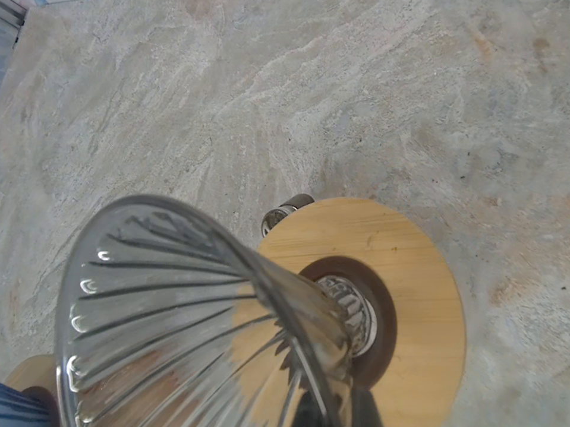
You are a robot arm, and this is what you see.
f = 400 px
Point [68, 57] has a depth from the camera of 591 millimeters.
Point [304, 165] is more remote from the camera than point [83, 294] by 228 millimeters.
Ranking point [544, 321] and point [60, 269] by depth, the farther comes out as point [60, 269].
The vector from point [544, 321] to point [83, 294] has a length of 264 millimeters.
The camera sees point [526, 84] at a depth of 282 millimeters.
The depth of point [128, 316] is 145 millimeters.
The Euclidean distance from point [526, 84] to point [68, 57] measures 586 millimeters.
